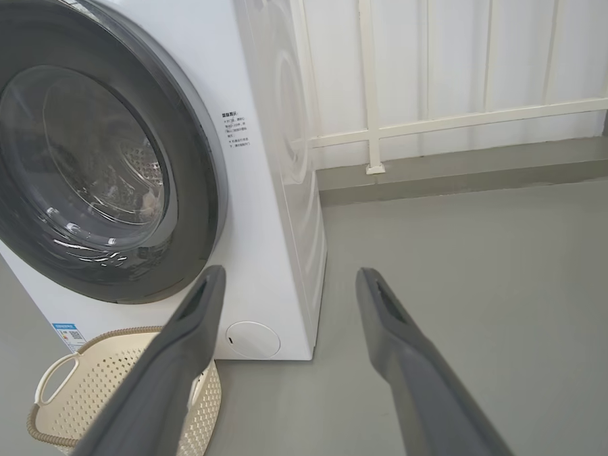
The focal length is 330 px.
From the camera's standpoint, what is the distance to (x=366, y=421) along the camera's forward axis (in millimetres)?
527

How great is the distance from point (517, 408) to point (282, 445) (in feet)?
1.17

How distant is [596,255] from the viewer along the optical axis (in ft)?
2.56

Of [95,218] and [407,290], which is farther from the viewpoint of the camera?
[407,290]

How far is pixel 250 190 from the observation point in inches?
18.26

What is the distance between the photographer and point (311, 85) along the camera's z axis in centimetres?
112.7

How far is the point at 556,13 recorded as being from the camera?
39.50 inches

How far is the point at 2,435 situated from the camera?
1.956 ft

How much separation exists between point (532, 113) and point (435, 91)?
324mm

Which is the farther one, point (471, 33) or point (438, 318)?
point (471, 33)

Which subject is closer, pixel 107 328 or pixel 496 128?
pixel 107 328

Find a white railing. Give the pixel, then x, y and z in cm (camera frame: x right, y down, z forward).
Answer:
(490, 115), at (62.5, -37.9, 113.3)

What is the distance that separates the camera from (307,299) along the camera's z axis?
60.7cm

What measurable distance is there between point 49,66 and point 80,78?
42 mm

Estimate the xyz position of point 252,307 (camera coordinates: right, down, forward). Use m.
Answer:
(-0.089, 0.138, 0.571)

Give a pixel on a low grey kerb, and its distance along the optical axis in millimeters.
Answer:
[524,161], 1151 millimeters

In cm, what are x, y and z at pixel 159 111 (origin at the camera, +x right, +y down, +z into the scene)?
(-17.5, -14.2, 38.6)

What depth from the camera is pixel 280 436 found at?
0.52m

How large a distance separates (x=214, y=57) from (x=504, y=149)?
1.23m
